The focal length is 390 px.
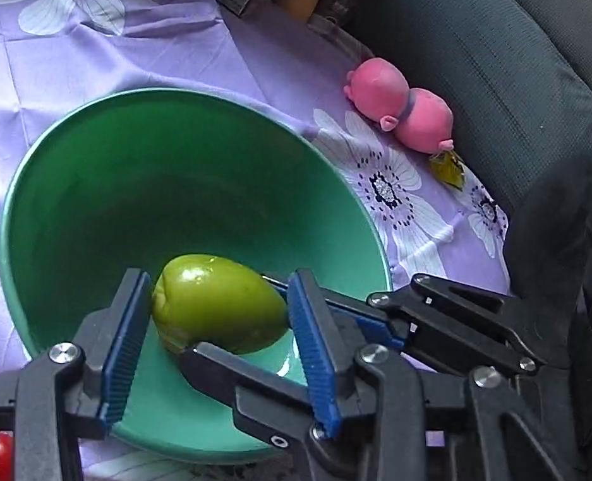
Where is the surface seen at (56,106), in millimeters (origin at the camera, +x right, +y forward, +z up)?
(-173, 230, 95)

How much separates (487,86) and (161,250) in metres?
0.618

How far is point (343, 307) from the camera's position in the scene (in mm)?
131

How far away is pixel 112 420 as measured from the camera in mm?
69

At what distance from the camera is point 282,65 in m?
0.463

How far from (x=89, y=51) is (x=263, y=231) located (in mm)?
223

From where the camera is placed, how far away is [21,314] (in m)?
0.112

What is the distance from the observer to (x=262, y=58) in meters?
0.447

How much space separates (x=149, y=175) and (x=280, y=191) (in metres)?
0.091

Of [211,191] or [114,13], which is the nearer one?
[211,191]

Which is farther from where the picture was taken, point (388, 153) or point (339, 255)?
point (388, 153)

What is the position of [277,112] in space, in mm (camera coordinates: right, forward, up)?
(-15, 349, 120)

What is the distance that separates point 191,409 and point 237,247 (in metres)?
0.121

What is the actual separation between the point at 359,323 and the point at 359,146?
339 mm

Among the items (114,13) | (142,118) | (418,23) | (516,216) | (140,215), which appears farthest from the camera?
(418,23)

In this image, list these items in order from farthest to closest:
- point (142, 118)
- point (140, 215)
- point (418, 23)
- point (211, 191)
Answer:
point (418, 23)
point (211, 191)
point (140, 215)
point (142, 118)

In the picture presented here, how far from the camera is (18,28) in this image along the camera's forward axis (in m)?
0.252

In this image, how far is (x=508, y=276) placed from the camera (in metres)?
0.576

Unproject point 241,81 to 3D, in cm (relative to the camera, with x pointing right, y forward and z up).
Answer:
(-5.3, 37.5, 16.4)

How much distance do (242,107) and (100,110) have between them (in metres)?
0.092

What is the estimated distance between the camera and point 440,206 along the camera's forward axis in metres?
0.524

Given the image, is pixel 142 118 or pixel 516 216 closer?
pixel 142 118

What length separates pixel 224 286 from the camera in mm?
114
